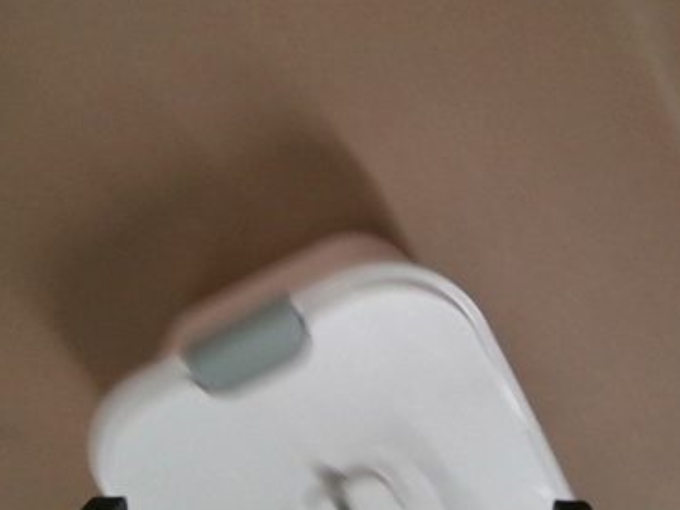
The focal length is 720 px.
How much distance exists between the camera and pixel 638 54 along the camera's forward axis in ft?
1.650

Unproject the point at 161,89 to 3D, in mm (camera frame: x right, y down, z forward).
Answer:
(-117, -109, 483)

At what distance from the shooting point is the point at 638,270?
1.850 feet

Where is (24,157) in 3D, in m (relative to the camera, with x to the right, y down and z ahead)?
(-0.209, -0.064, 0.490)

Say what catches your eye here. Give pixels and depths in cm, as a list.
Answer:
- box (342,425): 41.1 cm

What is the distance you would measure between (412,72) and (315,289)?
192mm

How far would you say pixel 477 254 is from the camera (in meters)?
0.545

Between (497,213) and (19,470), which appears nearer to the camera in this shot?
(497,213)

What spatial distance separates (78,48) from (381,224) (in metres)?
0.234

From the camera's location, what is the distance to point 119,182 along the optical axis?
1.645 ft

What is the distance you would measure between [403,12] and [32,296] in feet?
1.077

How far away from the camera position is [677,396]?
0.610 metres

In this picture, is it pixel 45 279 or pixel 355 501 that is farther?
pixel 45 279

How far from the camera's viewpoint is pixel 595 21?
19.39 inches

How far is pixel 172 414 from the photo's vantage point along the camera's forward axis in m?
0.395

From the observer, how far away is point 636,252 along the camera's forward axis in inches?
21.96

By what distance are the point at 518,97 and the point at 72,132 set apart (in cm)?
30.6

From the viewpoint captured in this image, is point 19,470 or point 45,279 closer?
point 45,279
